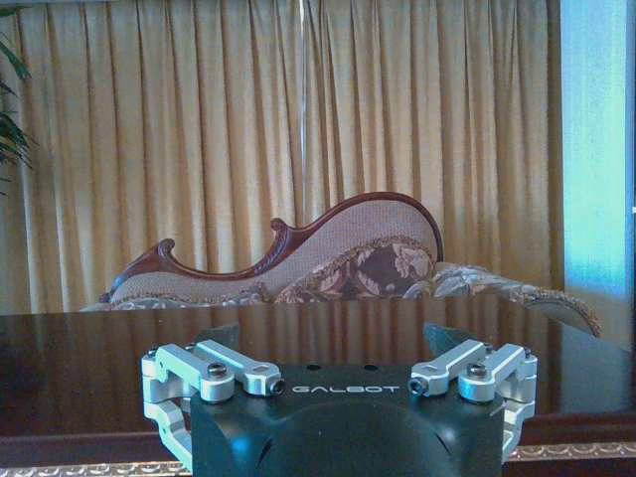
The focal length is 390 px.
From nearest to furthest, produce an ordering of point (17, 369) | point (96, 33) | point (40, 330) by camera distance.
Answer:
point (17, 369), point (40, 330), point (96, 33)

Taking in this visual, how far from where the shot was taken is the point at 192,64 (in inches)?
94.02

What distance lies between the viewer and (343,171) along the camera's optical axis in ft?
8.11

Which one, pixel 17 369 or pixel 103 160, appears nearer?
pixel 17 369

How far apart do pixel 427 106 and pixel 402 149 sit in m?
0.31

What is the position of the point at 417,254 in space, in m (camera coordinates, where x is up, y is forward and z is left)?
(-0.059, 1.671, -0.447)

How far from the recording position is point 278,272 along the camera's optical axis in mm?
1909

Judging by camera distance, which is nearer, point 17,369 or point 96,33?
point 17,369

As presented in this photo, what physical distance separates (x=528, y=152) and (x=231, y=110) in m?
1.91

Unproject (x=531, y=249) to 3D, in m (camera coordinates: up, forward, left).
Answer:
(-0.057, 2.505, -1.409)

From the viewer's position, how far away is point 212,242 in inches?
97.21

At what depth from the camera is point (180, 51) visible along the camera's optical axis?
94.08 inches

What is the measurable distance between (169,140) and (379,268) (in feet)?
5.19

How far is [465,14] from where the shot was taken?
243.3 cm

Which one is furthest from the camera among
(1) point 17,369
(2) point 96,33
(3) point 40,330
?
(2) point 96,33

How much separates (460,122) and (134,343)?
2.43 metres

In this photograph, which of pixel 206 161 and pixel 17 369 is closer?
pixel 17 369

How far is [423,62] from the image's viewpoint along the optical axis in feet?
7.99

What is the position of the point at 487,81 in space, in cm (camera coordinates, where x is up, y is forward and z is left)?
(101.1, 244.9, -110.2)

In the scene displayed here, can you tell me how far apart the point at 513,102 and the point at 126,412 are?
2.77m

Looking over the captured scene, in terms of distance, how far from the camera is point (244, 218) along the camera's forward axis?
2468 millimetres

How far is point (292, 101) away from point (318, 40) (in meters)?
0.43

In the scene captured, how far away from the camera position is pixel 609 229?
5.727ft
